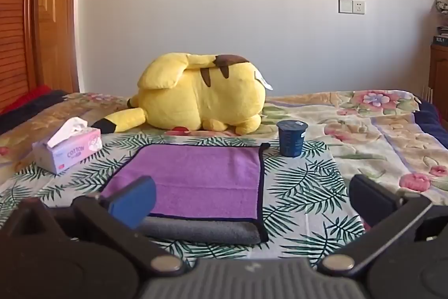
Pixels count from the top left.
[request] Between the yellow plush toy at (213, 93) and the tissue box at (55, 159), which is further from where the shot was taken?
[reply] The yellow plush toy is further away.
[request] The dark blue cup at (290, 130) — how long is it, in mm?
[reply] Somewhere around 79mm.
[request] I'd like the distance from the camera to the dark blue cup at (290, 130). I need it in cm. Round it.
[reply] Roughly 60cm.
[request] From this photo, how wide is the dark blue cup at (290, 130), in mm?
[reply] Something like 53mm.
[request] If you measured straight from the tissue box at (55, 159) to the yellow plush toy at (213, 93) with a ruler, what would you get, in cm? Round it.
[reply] I'd say 46cm.
